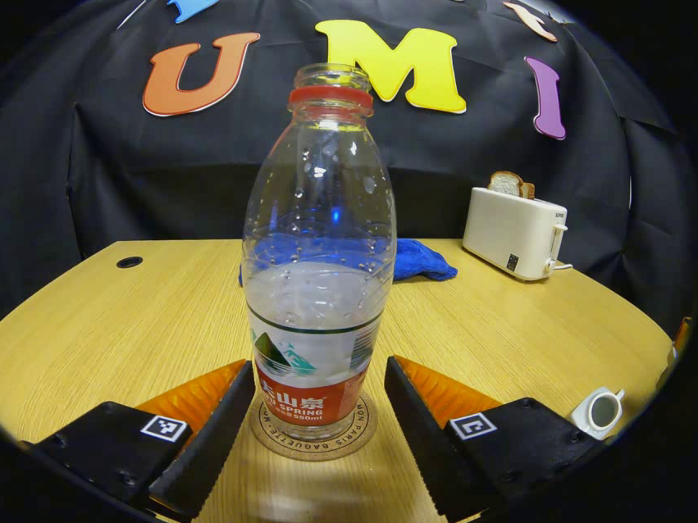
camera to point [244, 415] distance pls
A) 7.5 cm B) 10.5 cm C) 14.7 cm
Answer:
B) 10.5 cm
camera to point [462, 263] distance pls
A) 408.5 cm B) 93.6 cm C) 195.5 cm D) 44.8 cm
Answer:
D) 44.8 cm
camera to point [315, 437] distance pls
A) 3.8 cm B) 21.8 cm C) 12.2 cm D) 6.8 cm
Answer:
C) 12.2 cm
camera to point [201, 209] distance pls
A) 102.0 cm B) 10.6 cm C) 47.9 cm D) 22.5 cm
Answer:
C) 47.9 cm
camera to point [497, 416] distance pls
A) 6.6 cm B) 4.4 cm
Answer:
A) 6.6 cm
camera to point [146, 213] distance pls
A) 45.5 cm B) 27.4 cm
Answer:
A) 45.5 cm
